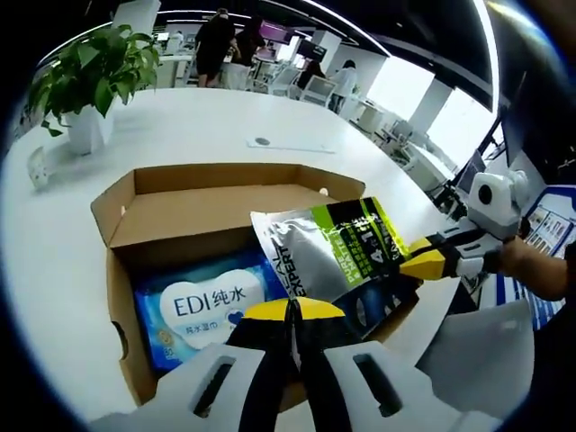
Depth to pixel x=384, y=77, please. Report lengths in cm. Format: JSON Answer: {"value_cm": 404.8}
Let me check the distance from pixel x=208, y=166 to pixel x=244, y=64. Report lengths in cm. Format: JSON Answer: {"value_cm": 264.6}
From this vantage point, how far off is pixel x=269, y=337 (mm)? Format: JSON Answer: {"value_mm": 64}
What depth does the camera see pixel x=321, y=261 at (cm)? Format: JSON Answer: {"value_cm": 14.3}
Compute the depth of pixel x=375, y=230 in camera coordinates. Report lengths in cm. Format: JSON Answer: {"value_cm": 17.5}
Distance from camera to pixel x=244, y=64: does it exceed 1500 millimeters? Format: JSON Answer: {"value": true}
